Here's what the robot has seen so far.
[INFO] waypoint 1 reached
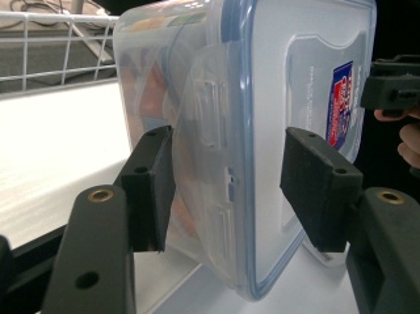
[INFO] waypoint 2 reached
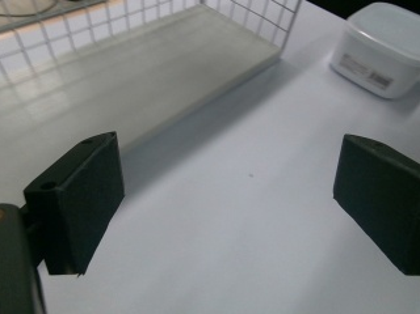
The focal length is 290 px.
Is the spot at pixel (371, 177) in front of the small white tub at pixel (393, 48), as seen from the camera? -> yes
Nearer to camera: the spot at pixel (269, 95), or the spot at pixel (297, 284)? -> the spot at pixel (297, 284)
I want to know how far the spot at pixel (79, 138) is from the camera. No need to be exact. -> 25 cm
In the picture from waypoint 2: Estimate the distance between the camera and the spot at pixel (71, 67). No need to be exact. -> 30 cm
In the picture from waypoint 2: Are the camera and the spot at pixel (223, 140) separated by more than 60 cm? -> no
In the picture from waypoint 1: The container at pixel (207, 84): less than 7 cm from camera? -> no
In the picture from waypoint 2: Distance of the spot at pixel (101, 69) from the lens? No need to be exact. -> 31 cm
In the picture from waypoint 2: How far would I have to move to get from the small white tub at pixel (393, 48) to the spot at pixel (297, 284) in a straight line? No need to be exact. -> 28 cm
